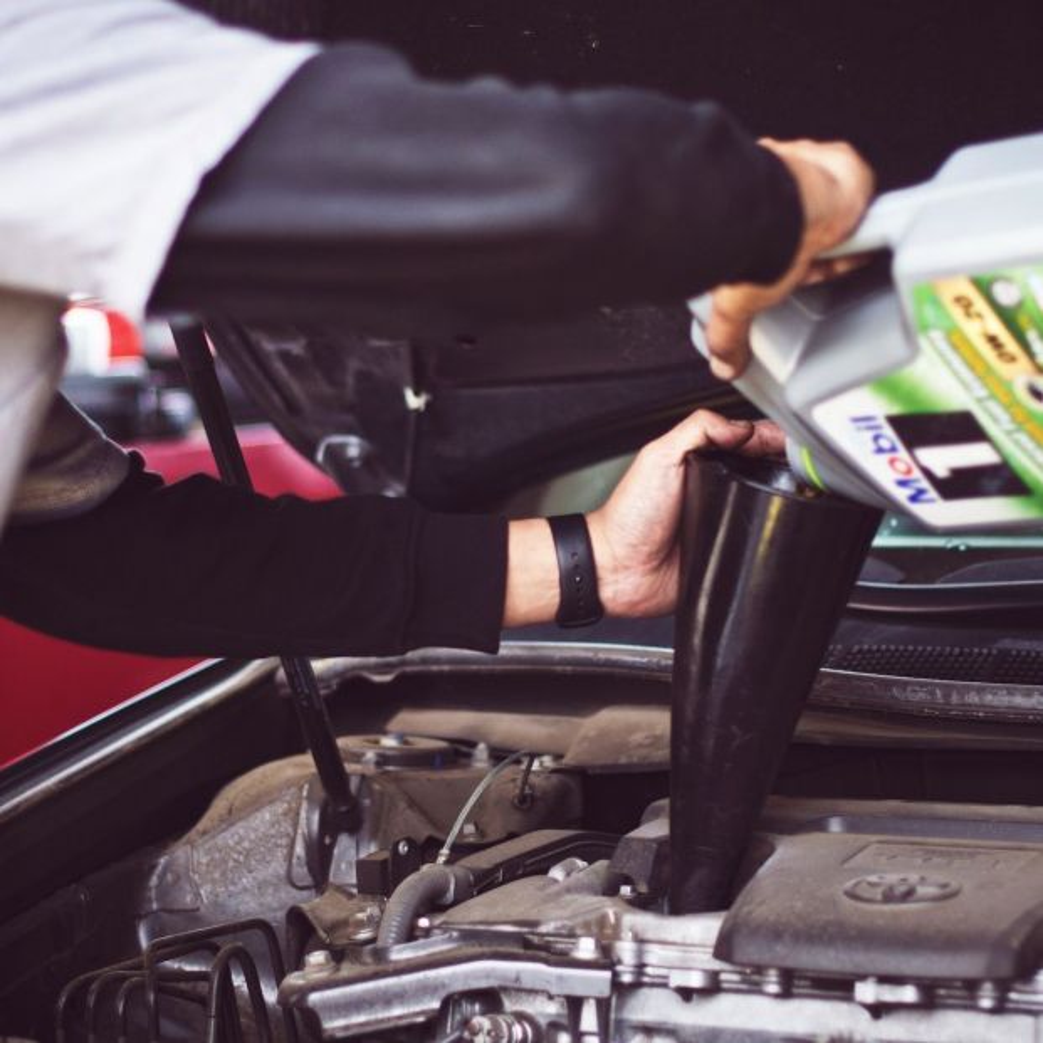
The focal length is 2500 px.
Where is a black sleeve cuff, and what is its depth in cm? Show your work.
Location: (459, 581)
Edge pixels: (449, 647), (467, 516)
Size in pixels = √((467 − 449)² + (647 − 516)²) = 132 px
Physical size ≈ 7.7 cm
Distance from the camera = focal length × physical size ÷ size in pixels = 2500 × 7.7 ÷ 132 = 145.8 cm
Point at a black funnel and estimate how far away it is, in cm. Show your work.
Location: (748, 652)
Edge pixels: (694, 911), (781, 464)
Size in pixels = √((781 − 694)² + (911 − 464)²) = 455 px
Physical size ≈ 24.2 cm
Distance from the camera = focal length × physical size ÷ size in pixels = 2500 × 24.2 ÷ 455 = 133.0 cm
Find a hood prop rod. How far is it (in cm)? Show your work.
Location: (291, 665)
Edge pixels: (185, 323), (346, 832)
Size in pixels = √((346 − 185)² + (832 − 323)²) = 534 px
Physical size ≈ 34.8 cm
Distance from the camera = focal length × physical size ÷ size in pixels = 2500 × 34.8 ÷ 534 = 162.9 cm
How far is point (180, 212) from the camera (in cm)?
109.3
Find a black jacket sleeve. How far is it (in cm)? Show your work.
Location: (476, 202)
Edge pixels: (188, 212), (793, 192)
Size in pixels = √((793 − 188)² + (212 − 192)²) = 605 px
Physical size ≈ 26.6 cm
Distance from the camera = focal length × physical size ÷ size in pixels = 2500 × 26.6 ÷ 605 = 109.9 cm
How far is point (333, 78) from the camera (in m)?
1.110
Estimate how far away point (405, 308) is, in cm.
112.7
